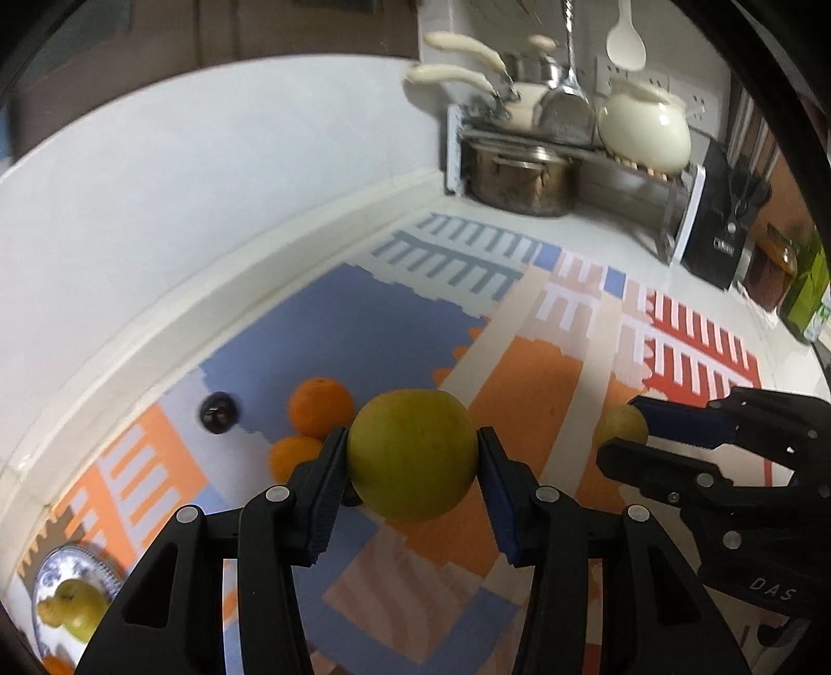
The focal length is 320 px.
The large green fruit at (x=411, y=446) and the orange at (x=321, y=404): which one is nearer to the camera?
=> The large green fruit
Is the large green fruit at (x=411, y=446) more than 3 inches in width? True or false?
=> False
